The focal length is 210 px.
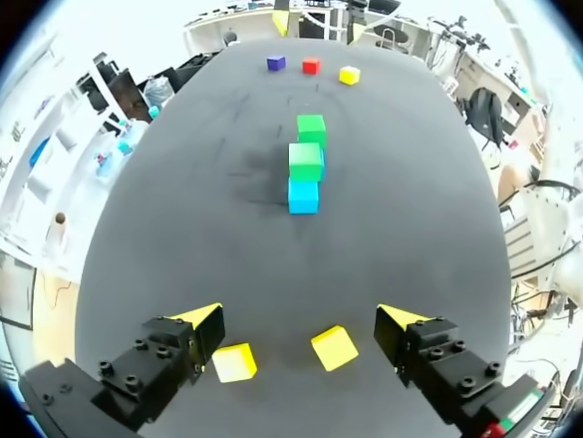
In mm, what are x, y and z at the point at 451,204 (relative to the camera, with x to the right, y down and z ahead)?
(224, -25, 231)

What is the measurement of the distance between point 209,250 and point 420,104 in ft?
1.548

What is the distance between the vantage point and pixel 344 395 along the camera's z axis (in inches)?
5.79

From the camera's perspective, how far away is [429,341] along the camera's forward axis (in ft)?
0.181

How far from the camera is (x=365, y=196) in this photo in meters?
0.240

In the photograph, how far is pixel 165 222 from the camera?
240 mm

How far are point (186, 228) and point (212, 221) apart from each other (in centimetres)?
3.6

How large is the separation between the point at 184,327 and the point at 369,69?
0.585 metres

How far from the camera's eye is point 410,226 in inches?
8.67

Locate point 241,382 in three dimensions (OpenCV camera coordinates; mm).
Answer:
(-52, 162, 158)

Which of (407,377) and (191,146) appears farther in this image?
(191,146)

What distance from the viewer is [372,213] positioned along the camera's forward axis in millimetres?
230

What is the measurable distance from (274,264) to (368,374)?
15.2 centimetres

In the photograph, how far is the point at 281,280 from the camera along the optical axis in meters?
0.204

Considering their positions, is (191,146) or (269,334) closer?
(269,334)

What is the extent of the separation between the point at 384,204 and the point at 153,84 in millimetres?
2096

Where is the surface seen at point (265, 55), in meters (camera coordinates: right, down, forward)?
(-0.077, -0.462, 0.456)

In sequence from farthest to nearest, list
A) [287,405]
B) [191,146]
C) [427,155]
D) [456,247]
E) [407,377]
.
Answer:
[191,146] > [427,155] > [456,247] > [287,405] > [407,377]

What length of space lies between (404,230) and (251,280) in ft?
0.588

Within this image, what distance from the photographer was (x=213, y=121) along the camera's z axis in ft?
1.055

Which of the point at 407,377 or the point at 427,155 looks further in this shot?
the point at 427,155

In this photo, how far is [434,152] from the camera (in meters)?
0.273

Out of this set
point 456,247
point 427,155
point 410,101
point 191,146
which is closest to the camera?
point 456,247
